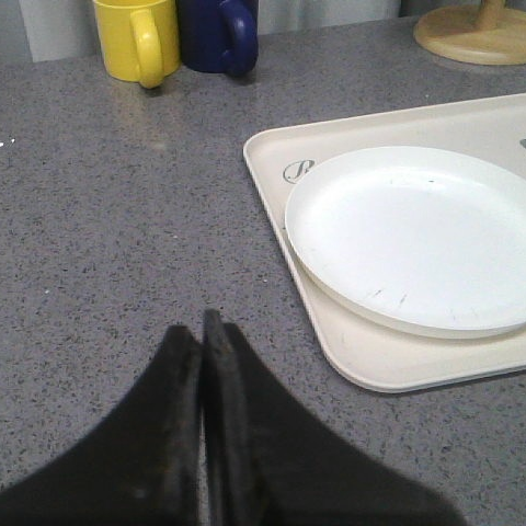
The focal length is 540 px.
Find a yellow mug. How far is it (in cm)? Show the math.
Pixel: (137, 30)
Endpoints: (101, 43), (179, 43)
Size in pixels = 179 − 101 = 78 px
Actual size ≈ 8.3 cm
Depth = focal length × actual size / size in pixels = 540 × 8.3 / 78 = 57.5 cm
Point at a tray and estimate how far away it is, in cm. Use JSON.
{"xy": [380, 358], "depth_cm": 30.9}
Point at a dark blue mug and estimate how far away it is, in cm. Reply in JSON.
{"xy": [217, 27], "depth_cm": 55.8}
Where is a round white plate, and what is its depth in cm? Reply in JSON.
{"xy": [426, 240], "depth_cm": 37.6}
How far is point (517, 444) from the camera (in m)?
0.270
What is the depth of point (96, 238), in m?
0.402
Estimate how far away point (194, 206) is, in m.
0.424
